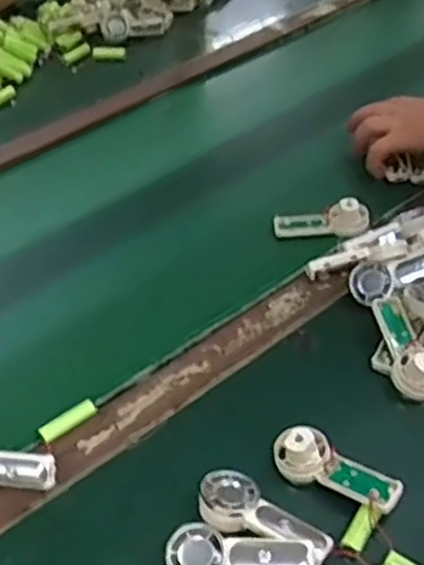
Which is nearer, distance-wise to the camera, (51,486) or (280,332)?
(51,486)

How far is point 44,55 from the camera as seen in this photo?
114.7cm

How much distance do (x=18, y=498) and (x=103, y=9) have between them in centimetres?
90.4

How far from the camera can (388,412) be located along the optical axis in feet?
1.92

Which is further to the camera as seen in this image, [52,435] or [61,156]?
[61,156]

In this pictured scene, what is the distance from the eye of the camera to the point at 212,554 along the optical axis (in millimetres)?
460

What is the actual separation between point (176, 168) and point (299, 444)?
501 mm

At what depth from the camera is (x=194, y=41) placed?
116.5 cm

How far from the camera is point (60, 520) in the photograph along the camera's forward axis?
536 millimetres

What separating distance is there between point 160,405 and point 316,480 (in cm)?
14.3

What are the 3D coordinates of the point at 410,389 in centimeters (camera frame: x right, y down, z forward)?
(15.4, 8.4, 58.4)

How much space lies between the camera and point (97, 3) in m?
1.24

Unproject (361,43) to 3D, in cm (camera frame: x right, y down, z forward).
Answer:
(25.5, -40.7, 133.8)

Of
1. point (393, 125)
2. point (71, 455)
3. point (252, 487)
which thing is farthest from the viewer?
point (393, 125)

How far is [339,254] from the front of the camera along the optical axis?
2.270 feet

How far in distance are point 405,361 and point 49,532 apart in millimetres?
306

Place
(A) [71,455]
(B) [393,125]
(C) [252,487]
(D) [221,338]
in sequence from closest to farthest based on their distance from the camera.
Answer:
(C) [252,487]
(A) [71,455]
(D) [221,338]
(B) [393,125]

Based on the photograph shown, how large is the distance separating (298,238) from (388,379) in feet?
0.68

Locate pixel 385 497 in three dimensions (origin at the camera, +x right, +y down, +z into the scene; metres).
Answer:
(0.117, 0.145, 0.495)

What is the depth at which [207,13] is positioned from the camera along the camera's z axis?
129.3 centimetres

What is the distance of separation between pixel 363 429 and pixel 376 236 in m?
0.21

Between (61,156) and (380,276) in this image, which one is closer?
(380,276)

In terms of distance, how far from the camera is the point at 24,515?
526 millimetres
